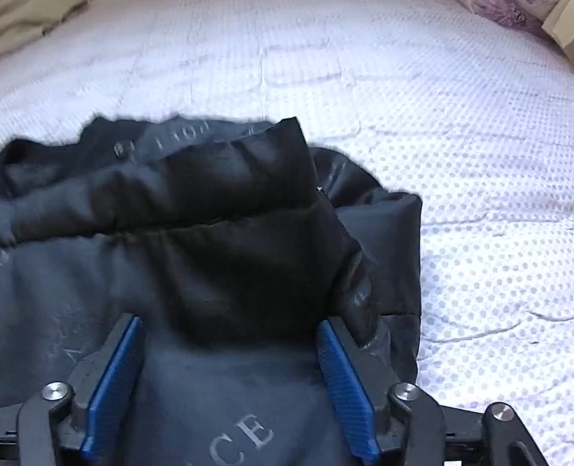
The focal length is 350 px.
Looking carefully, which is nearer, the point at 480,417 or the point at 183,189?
the point at 480,417

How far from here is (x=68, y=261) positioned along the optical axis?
0.380 ft

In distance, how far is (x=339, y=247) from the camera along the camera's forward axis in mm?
112

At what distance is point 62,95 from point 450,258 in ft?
1.366

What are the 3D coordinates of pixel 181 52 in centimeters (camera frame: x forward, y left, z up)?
(34.9, 11.2, 20.3)

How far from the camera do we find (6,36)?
467 mm

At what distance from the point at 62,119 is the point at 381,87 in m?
0.313

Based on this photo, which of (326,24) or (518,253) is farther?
(326,24)

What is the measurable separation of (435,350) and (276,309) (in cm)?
9.5

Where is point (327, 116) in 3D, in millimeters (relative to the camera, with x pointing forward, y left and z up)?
(258, -32, 87)

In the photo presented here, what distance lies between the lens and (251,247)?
0.109 meters

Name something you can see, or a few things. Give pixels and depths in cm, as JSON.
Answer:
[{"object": "jacket", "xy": [89, 255], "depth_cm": 11.7}]

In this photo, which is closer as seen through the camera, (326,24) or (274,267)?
(274,267)

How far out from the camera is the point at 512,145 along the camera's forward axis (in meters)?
0.232

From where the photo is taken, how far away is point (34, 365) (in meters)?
0.097

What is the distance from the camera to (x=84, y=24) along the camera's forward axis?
463 mm

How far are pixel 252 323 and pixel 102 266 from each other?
58 millimetres

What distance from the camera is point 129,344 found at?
3.64 inches
